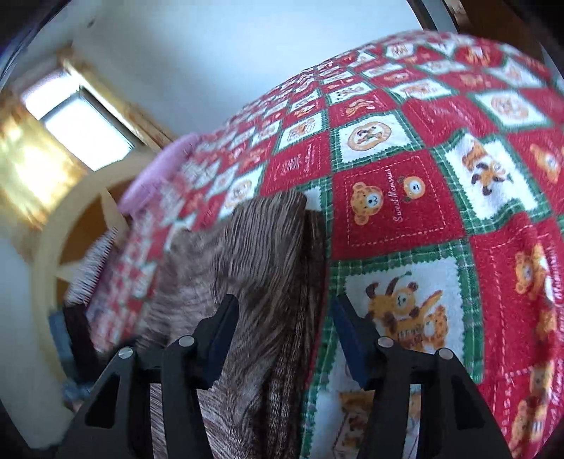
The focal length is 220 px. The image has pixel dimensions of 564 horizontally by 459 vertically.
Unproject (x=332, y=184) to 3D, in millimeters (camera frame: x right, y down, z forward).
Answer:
(43, -52, 185)

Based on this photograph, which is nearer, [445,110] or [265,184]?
[445,110]

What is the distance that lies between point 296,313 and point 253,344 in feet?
0.11

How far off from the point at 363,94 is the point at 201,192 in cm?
38.4

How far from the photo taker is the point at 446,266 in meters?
0.10

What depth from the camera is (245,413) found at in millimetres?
87

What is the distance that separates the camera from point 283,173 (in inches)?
9.59

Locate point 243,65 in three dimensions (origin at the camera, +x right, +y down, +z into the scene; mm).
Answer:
(-345, -1473, 1325)

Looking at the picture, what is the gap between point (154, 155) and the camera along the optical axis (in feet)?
4.51

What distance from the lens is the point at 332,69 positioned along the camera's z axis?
49.3cm

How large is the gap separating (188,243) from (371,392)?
0.714 feet

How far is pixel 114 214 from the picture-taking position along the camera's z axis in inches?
41.78

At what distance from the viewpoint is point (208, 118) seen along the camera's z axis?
5.617ft

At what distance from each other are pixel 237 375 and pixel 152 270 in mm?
372

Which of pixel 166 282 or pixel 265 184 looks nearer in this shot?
pixel 166 282

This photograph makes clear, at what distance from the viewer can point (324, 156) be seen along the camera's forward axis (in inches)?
8.42

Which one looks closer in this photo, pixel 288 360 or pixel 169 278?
pixel 288 360
